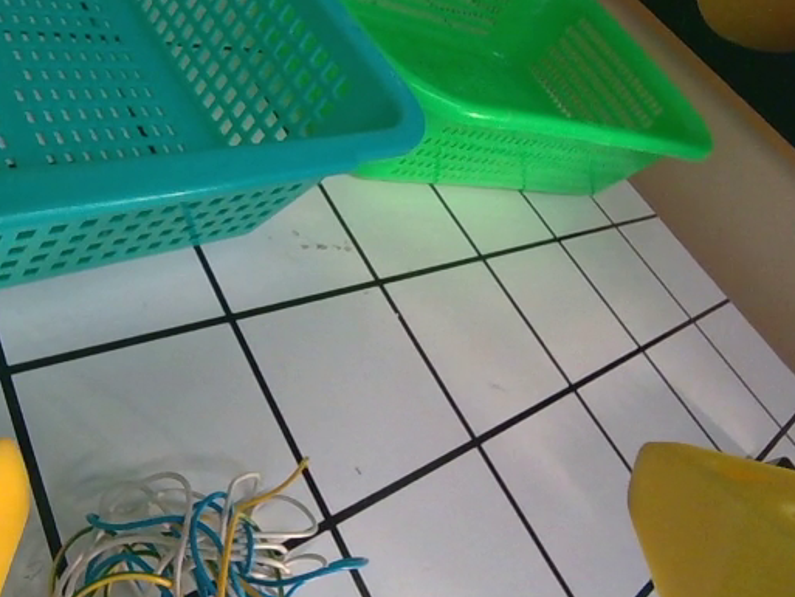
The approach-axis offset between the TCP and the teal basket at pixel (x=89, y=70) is 28 cm.
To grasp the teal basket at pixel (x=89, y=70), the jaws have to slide left.
